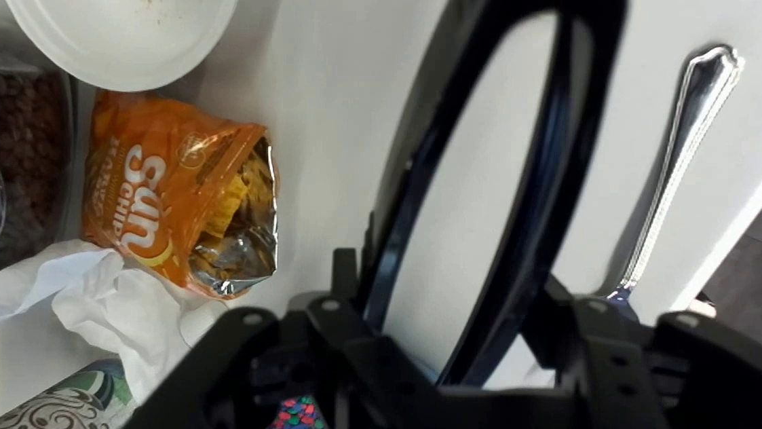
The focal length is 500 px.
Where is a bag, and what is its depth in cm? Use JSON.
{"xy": [146, 186], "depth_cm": 27.0}
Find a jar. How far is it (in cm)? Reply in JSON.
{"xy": [28, 138], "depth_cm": 28.2}
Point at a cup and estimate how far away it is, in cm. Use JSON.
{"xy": [59, 424], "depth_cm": 33.8}
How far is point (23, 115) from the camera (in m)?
0.275
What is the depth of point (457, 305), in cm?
32.5
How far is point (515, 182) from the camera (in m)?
0.291
